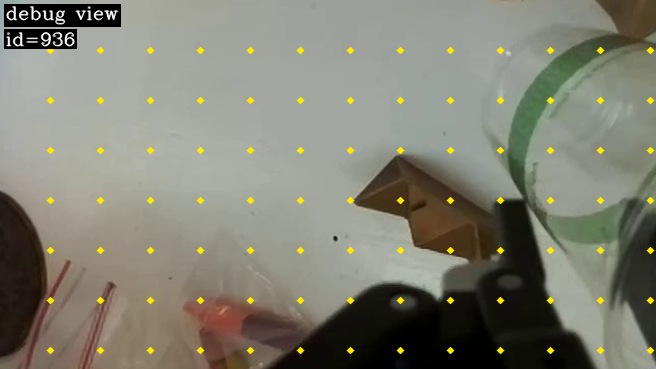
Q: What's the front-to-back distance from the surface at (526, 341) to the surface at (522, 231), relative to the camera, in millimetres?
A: 46
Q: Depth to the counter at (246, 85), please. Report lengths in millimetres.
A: 343
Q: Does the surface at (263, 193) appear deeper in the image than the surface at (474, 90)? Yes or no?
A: yes
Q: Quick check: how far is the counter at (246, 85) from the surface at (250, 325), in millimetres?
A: 107
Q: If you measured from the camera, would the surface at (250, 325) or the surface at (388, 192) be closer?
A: surface at (388, 192)
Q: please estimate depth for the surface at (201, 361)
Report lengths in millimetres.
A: 333
